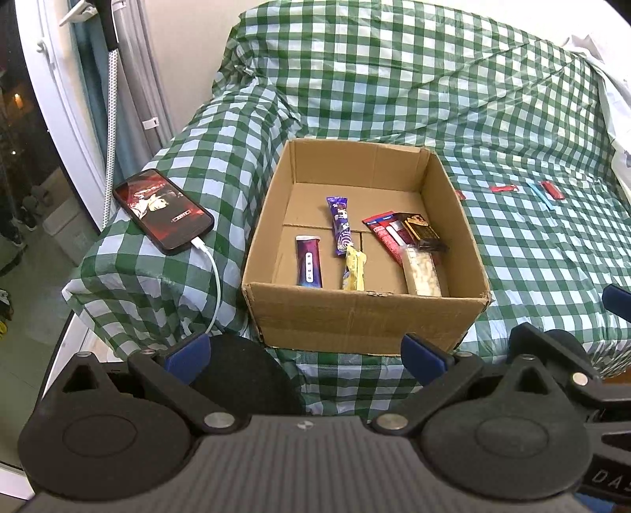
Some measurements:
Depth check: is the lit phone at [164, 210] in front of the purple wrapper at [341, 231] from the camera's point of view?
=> yep
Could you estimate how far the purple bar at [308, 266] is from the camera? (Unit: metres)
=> 0.418 metres, roughly.
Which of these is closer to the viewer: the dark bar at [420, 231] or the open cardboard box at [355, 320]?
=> The open cardboard box is closer to the camera.
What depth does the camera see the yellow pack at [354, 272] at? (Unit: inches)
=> It's roughly 15.5 inches from the lens.
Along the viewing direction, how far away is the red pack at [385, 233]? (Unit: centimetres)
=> Maybe 46.4 centimetres.
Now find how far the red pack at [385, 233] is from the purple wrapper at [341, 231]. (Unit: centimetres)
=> My estimate is 7.4 centimetres.
